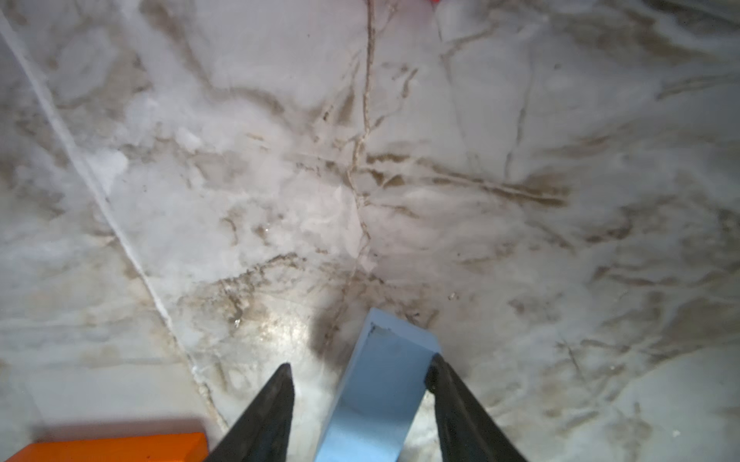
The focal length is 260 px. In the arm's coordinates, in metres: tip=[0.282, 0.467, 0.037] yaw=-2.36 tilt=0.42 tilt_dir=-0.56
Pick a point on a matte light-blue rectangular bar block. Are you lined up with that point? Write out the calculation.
Matte light-blue rectangular bar block: at (380, 391)
Going straight down, the gripper lands at: (366, 377)
Offset right in the picture: about 0.006 m
Offset up in the picture: about -0.003 m
Picture right, in the arm's axes = (cos(yaw), sin(yaw)) = (cos(-2.36), sin(-2.36)) = (-0.710, -0.704)
Picture up, in the arm's axes = (-sin(yaw), cos(yaw)) = (0.704, -0.710)
Move = offset right * picture right + offset up * picture up = 0.006 * (-0.710, -0.704) + (-0.003) * (0.704, -0.710) = (-0.006, -0.002) m
Target = tip + move = (0.282, 0.467) + (-0.006, -0.002) = (0.276, 0.465) m
Length of the move = sqrt((-0.006)^2 + (-0.002)^2) = 0.006 m
Lined up (within 0.02 m)? 0.006 < 0.02, so yes
